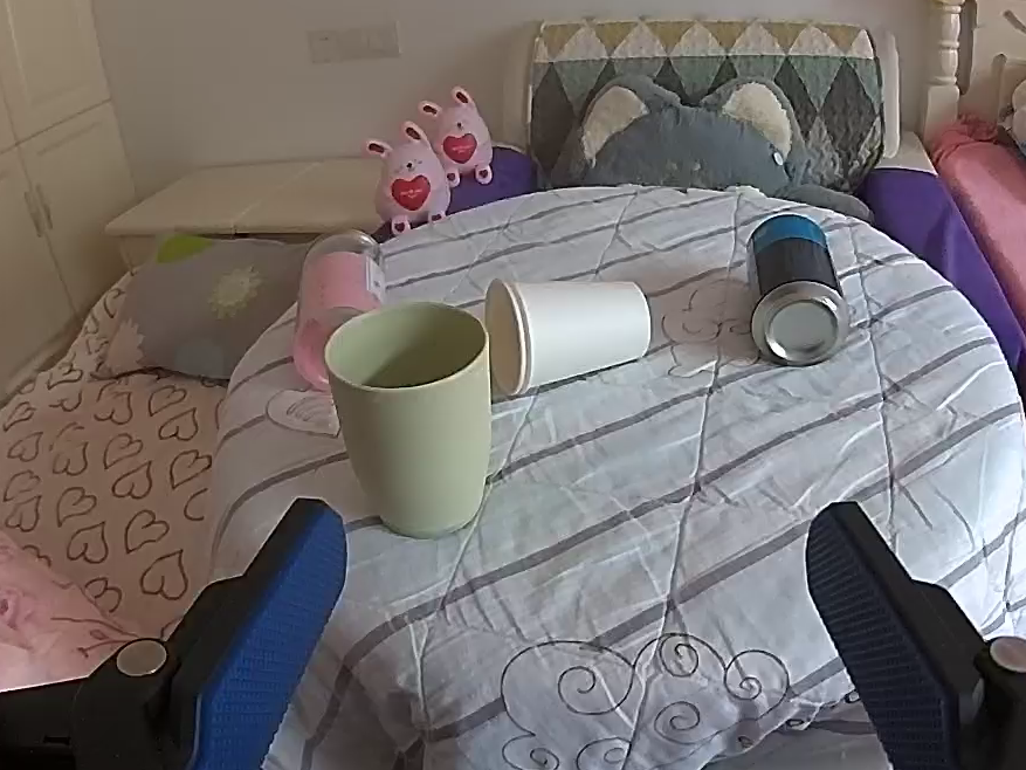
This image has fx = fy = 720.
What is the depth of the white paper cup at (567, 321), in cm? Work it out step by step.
Physical size ≈ 6.1 cm
Edges: (567, 281), (567, 380)
Apparent size = 380 - 281 = 99 px
Distance from the camera = focal length * physical size / apparent size = 720 * 6.1 / 99 = 44.4 cm
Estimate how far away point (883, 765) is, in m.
0.286
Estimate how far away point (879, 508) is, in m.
0.341
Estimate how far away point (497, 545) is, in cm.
35.1
